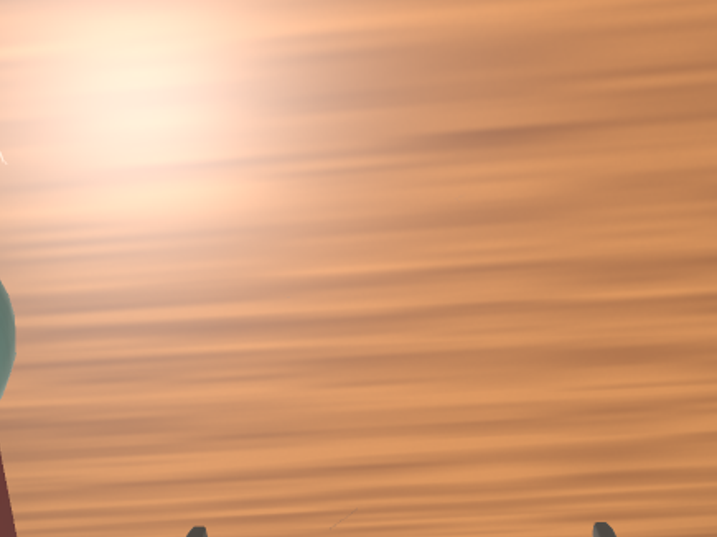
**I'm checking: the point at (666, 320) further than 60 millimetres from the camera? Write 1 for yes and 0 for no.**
1

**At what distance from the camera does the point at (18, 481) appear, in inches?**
5.6 inches.

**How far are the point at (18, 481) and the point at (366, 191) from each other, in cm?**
10.2 centimetres.

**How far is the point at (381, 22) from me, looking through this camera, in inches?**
3.7 inches.

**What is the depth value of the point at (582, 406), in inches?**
5.0 inches.

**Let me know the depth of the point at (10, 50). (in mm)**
98 millimetres.

